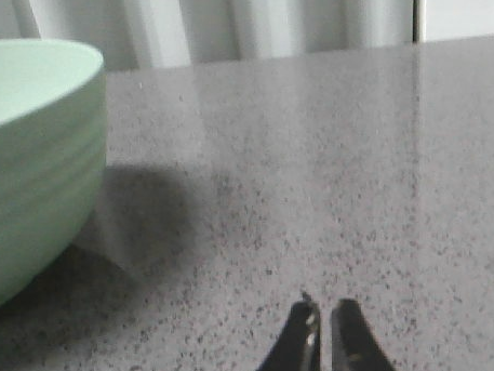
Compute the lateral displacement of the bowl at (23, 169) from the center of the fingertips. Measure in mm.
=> left by 107 mm
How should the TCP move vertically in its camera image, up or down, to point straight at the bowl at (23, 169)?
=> up
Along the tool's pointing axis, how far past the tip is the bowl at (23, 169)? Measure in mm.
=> 88 mm
